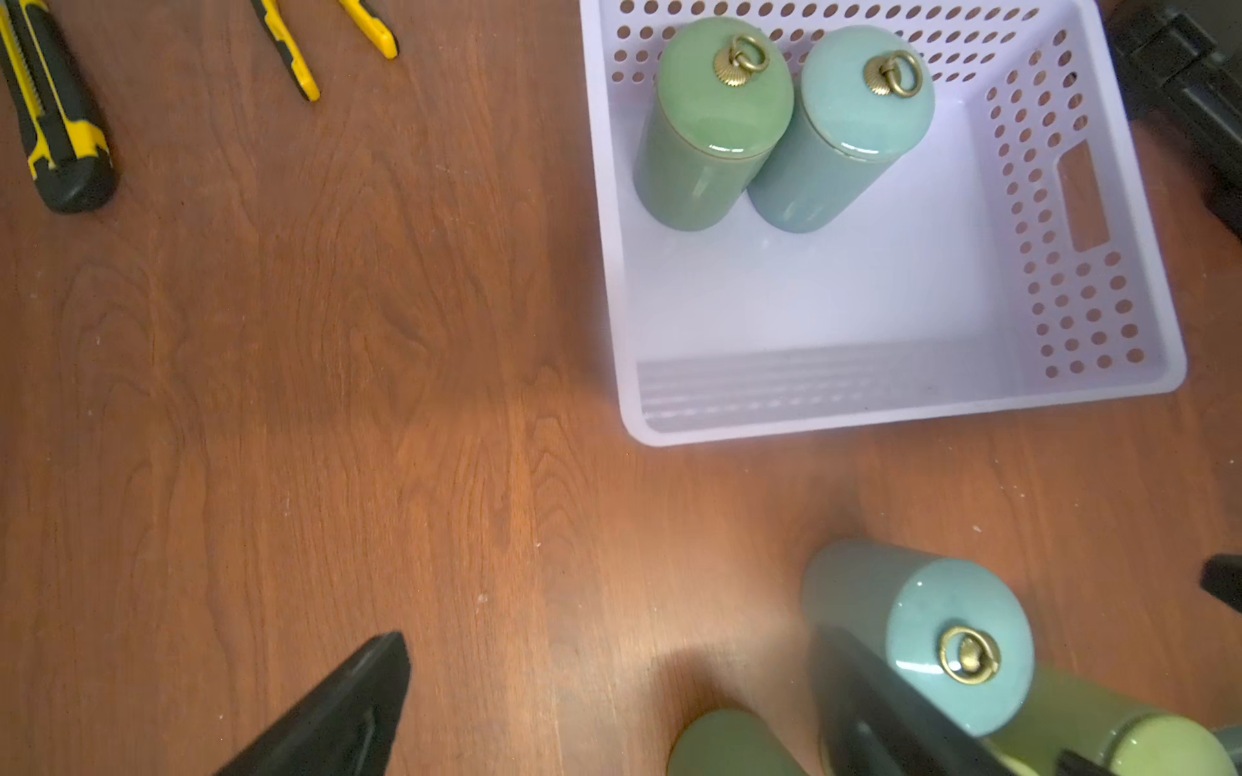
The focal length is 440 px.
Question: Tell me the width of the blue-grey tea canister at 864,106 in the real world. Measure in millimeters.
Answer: 64 mm

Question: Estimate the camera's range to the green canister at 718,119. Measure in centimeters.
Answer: 23.6 cm

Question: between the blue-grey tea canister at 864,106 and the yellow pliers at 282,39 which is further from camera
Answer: The yellow pliers

